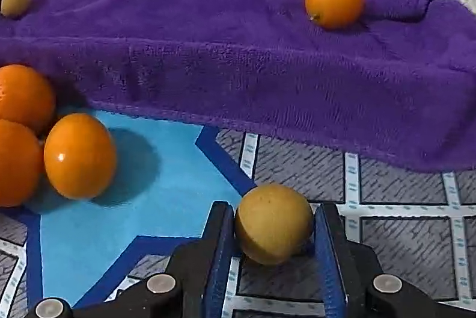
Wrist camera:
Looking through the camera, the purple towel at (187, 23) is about 206mm away.
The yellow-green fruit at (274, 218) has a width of 23mm.
